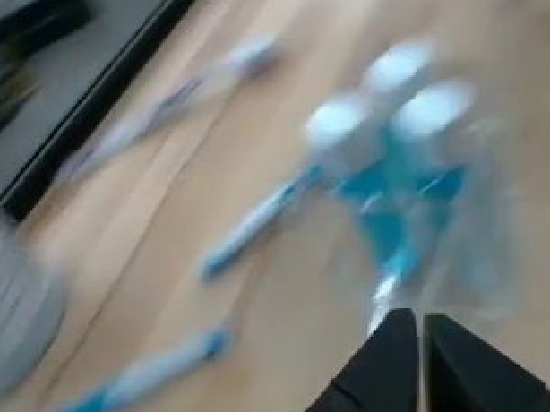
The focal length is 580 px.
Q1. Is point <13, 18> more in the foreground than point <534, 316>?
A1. No

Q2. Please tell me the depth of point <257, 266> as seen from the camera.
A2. The distance from the camera to point <257, 266> comes out to 12.7 inches.

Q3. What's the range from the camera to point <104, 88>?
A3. The z-distance from the camera to point <104, 88> is 20.7 inches.

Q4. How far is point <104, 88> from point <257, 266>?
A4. From point <104, 88> to point <257, 266> it is 10.9 inches.

